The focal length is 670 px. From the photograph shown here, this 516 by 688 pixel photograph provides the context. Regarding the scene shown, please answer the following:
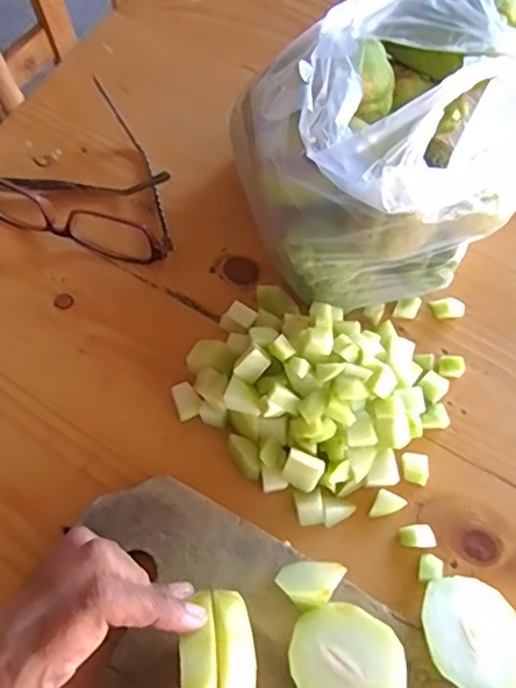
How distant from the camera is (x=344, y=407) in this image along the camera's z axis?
323mm

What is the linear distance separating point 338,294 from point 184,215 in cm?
12.1

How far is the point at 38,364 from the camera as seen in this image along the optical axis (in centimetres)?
38.3

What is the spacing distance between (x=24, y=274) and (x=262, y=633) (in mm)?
253

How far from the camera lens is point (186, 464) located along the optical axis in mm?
355

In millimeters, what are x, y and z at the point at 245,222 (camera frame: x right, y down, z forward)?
(-8, -74, 412)

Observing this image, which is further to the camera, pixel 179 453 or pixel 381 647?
pixel 179 453

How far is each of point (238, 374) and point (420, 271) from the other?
10.9 centimetres

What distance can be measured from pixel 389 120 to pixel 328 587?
0.656ft

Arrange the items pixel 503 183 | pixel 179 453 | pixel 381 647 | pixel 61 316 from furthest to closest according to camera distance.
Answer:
1. pixel 61 316
2. pixel 179 453
3. pixel 503 183
4. pixel 381 647

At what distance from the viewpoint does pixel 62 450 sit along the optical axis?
0.357 meters

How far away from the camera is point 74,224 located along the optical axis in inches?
16.03

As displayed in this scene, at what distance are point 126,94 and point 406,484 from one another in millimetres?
323

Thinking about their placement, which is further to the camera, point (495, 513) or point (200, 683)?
point (495, 513)

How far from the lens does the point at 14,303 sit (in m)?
0.402

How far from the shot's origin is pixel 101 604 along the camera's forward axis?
24.2 cm

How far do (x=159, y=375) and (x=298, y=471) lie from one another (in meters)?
0.098

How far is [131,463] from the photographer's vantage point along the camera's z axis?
35.5 centimetres

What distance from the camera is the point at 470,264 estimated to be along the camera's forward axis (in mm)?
406

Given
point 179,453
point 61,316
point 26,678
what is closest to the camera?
point 26,678

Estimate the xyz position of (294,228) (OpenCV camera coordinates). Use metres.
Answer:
(0.019, -0.060, 0.351)

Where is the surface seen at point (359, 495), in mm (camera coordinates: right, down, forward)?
(52, 78, 342)

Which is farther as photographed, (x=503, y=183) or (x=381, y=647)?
(x=503, y=183)
